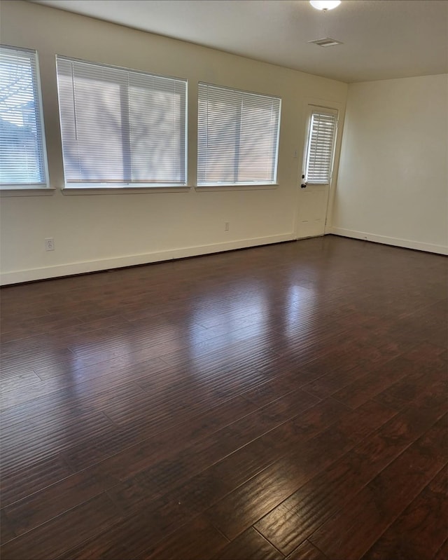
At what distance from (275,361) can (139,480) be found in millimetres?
1304

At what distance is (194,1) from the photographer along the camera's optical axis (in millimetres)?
3248

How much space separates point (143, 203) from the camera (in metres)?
4.69

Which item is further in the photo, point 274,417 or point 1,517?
point 274,417

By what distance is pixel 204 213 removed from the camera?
5.31 m

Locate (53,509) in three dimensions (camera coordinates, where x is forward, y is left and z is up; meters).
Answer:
(1.55, 0.68, -0.92)

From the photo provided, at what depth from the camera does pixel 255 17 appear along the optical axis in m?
3.60

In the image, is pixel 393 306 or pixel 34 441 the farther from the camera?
pixel 393 306

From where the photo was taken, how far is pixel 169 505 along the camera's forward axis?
1586mm

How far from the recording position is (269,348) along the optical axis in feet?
9.56

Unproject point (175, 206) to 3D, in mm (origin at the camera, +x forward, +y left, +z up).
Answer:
(4984, 626, 945)

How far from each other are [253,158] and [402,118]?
8.33ft

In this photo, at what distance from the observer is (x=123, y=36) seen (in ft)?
13.4

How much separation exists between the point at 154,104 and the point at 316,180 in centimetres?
335

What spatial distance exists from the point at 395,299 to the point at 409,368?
1503 millimetres

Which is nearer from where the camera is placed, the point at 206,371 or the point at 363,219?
the point at 206,371

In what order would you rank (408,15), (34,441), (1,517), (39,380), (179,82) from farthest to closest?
(179,82)
(408,15)
(39,380)
(34,441)
(1,517)

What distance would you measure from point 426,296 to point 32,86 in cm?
453

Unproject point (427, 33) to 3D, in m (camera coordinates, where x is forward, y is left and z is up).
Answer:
(3.86, -2.03, 2.45)

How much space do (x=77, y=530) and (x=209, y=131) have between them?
4.63 metres

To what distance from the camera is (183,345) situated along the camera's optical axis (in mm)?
2912

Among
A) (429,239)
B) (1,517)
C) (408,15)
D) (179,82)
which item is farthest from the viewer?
(429,239)

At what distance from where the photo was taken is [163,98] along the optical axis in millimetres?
4570
